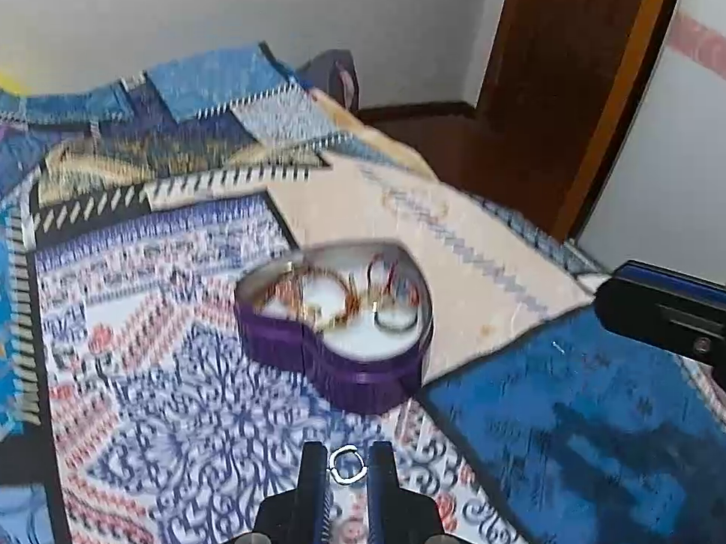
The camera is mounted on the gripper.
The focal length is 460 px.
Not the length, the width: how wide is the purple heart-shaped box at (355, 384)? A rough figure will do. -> 9 cm
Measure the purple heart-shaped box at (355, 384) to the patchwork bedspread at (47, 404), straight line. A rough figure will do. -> 15 cm
